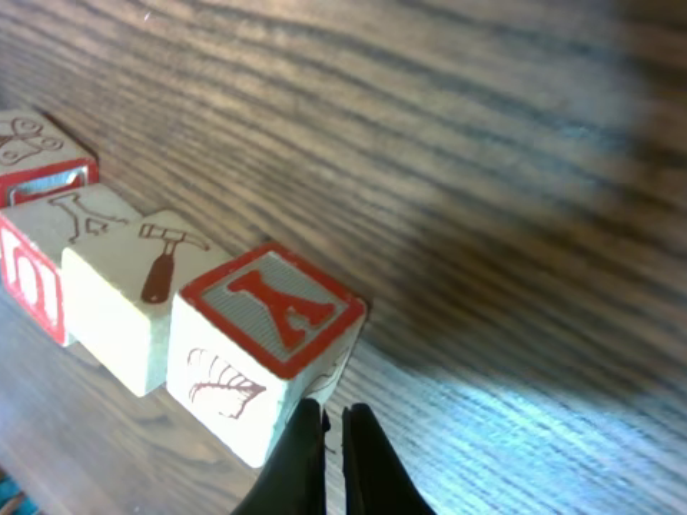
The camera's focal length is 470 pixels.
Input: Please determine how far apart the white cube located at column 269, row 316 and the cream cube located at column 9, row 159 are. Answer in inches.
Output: Roughly 3.5 inches
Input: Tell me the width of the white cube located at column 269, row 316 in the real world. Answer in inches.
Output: Roughly 1.5 inches
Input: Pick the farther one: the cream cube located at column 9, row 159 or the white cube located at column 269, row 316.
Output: The cream cube
